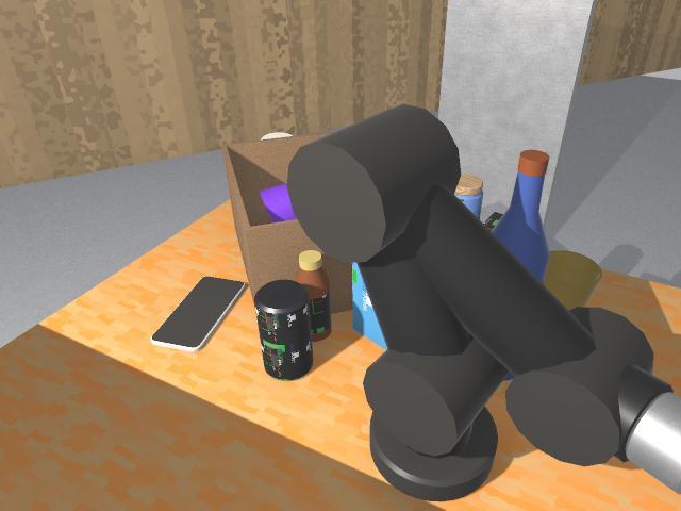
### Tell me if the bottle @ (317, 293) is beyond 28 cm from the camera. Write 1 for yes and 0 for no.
1

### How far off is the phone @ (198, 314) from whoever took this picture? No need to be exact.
80 cm

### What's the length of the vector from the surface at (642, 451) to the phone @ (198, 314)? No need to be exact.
60 cm

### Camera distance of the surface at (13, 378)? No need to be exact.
71 cm

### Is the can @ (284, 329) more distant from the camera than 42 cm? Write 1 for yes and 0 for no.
1

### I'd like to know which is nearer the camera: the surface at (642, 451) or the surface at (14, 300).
The surface at (642, 451)

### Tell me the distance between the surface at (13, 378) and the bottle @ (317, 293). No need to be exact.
41 cm

